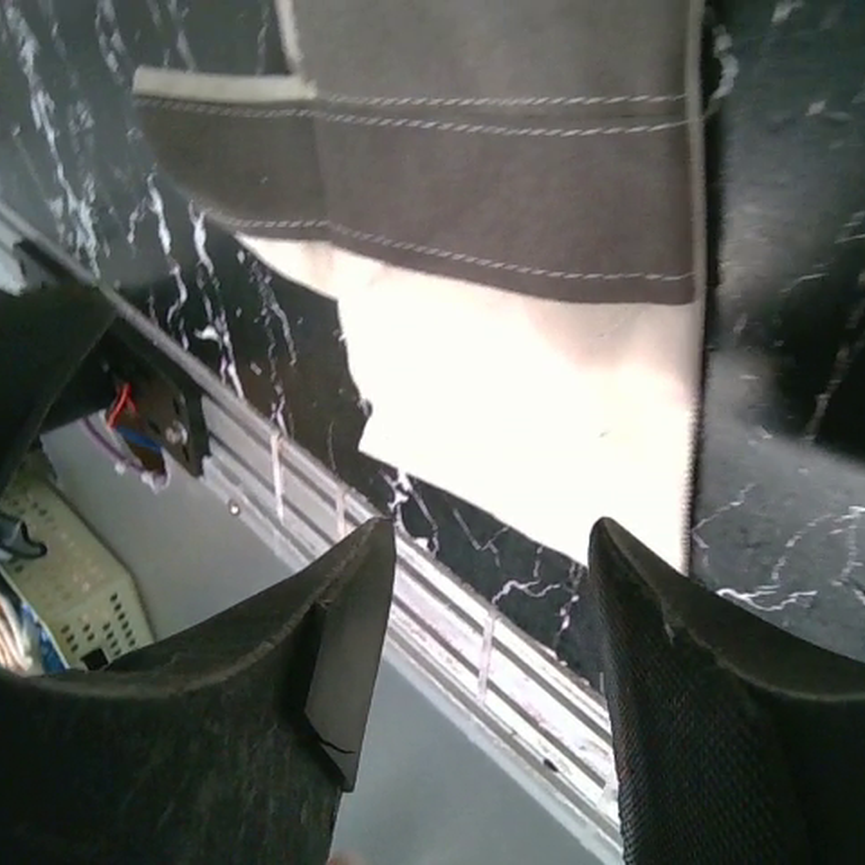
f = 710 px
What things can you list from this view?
A stitched grey-brown and white item, a black marbled surface, a metal rail, dark gripper fingers, some wires and a cream container with holes.
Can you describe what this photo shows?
A piece of fabric or leather, part grey-brown with pale stitching and part very bright white, lies on a black surface with white marble-like veins. Two dark gripper fingers reach in from the bottom. A metal rail runs along the edge of the surface, and a cream-coloured container with holes is at the lower left.
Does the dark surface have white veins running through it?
Yes, it does.
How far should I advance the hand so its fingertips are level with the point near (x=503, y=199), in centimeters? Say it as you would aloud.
Seven centimetres
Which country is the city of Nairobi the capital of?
Kenya
